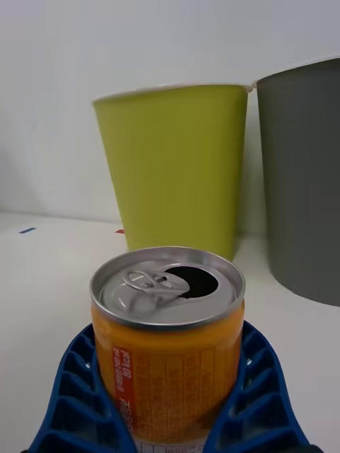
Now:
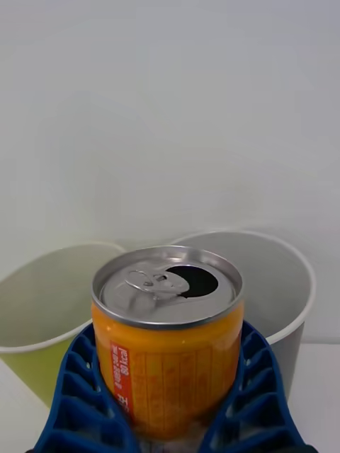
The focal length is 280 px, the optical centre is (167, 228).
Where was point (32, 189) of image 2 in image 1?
[157, 38]
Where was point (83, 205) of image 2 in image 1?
[202, 55]
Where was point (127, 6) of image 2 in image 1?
out of view
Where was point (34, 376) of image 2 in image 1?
[135, 150]
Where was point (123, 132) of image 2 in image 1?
out of view
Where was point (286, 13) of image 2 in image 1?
out of view
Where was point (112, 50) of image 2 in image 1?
out of view
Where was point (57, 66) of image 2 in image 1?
out of view
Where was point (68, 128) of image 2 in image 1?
out of view
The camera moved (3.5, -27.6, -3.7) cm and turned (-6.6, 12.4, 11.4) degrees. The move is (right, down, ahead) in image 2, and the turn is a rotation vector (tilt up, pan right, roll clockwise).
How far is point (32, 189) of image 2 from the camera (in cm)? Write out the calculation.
Match in image 1: (157, 38)
Lens distortion: too large to triangulate
Depth ~ 42.2 cm
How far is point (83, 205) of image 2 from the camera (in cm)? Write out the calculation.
Match in image 1: (202, 55)
Lens distortion: too large to triangulate
Depth ~ 42.3 cm
